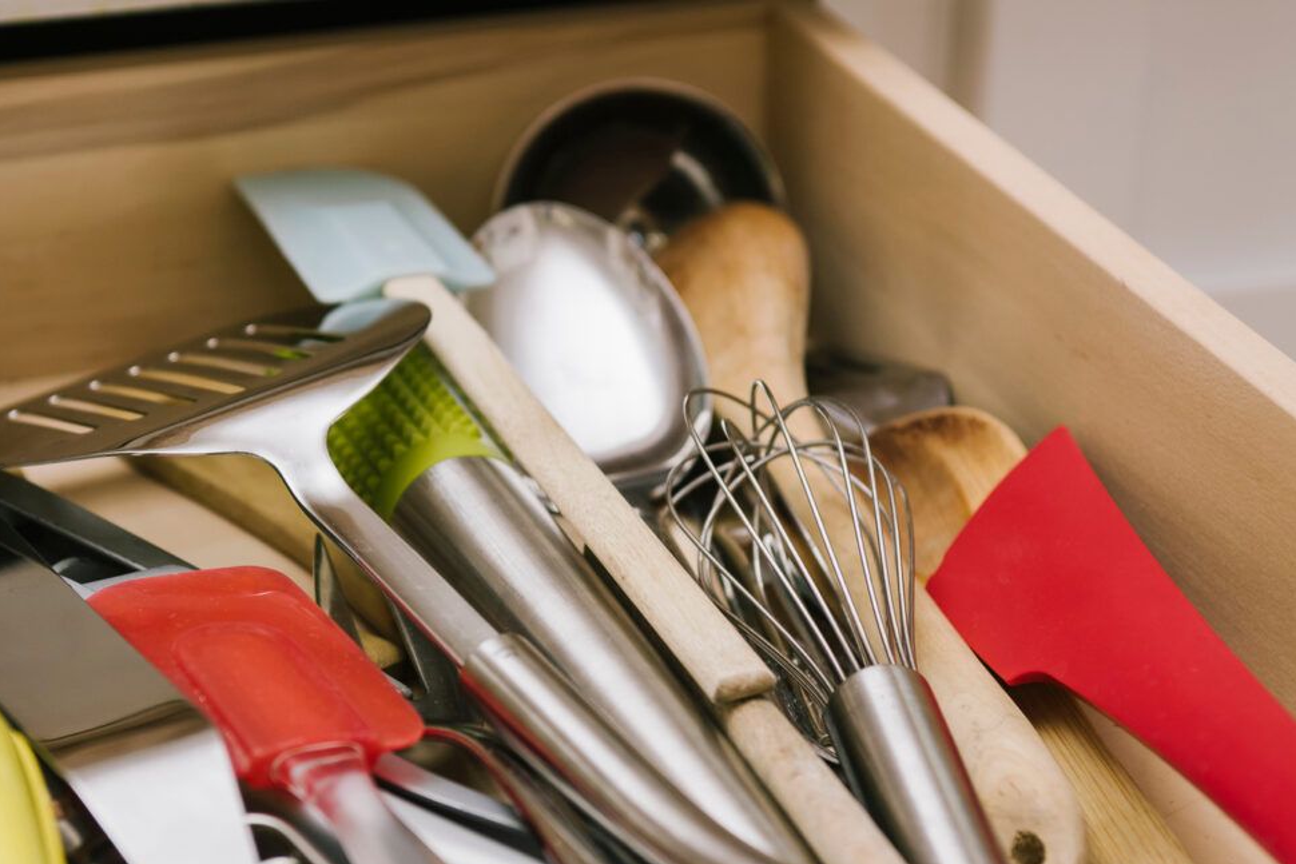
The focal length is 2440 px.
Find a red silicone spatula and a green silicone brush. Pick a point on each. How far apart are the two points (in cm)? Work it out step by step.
Red silicone spatula: at (328, 765), depth ~ 59.9 cm
Green silicone brush: at (536, 580), depth ~ 66.5 cm
Gap across the image ~ 6.9 cm
Depth gap = 66.5 - 59.9 = 6.6 cm
Total distance = sqrt(gap across the image**2 + depth gap**2) = sqrt(6.9**2 + 6.6**2) = 9.5 cm
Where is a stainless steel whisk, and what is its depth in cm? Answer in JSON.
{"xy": [839, 625], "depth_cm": 70.9}
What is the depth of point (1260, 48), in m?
1.03
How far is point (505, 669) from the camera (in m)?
0.61
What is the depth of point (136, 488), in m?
0.80
